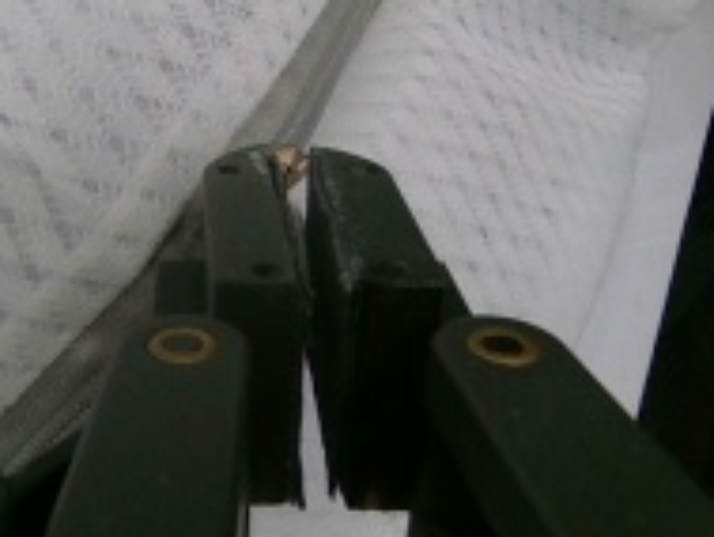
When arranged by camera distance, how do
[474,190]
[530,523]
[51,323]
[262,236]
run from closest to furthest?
[530,523] < [262,236] < [51,323] < [474,190]

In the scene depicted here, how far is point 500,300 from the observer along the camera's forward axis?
0.157 metres

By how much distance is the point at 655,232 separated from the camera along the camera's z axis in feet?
0.731

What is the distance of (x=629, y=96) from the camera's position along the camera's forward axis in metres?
0.196

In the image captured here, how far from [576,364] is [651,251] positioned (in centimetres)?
15.6

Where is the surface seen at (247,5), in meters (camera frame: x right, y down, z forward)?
(-0.019, -0.046, 0.141)

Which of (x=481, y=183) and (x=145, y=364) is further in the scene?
(x=481, y=183)

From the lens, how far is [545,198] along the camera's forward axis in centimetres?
16.9

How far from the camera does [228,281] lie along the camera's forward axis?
80 mm

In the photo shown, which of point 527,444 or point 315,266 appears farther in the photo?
point 315,266

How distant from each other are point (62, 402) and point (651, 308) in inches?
6.09

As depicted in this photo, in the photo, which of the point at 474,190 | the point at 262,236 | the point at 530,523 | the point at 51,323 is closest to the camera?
the point at 530,523

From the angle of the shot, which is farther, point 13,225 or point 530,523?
point 13,225

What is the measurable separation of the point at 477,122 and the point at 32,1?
0.086 meters

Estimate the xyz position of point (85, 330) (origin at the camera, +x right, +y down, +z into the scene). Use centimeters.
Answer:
(-4.0, 0.9, 11.6)

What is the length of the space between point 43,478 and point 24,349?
48 millimetres

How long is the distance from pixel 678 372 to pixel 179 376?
0.258 m

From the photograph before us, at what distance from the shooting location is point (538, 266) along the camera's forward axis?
0.542 ft

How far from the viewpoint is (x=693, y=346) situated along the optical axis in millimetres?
302

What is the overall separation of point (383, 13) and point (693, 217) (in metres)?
0.195

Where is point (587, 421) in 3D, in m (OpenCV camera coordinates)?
(0.017, 0.012, 0.068)

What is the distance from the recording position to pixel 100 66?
12.0cm

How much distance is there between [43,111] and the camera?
4.45 inches
